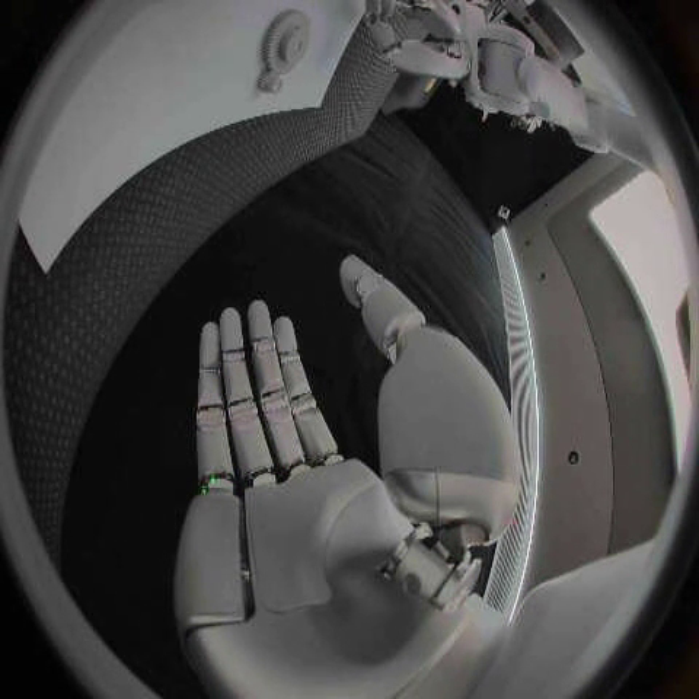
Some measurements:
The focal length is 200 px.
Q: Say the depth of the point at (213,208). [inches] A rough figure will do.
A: The depth is 8 inches.
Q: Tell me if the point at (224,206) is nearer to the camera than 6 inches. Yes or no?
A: no
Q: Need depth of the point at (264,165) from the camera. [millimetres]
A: Depth: 240 millimetres.
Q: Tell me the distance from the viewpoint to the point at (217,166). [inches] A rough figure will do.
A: Estimated at 6 inches.
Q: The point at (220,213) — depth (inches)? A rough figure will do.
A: It's 9 inches away.
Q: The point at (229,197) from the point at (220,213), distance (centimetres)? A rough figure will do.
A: My estimate is 2 centimetres.
